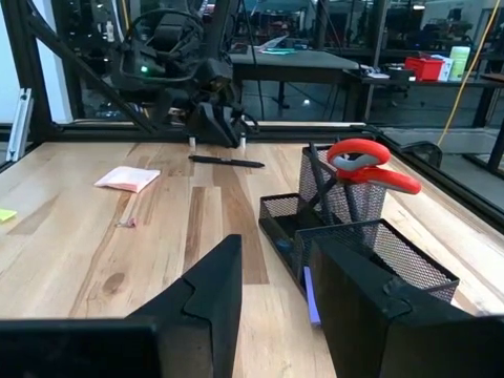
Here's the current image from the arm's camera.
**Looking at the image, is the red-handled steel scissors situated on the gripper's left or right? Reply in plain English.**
Right, no doubt.

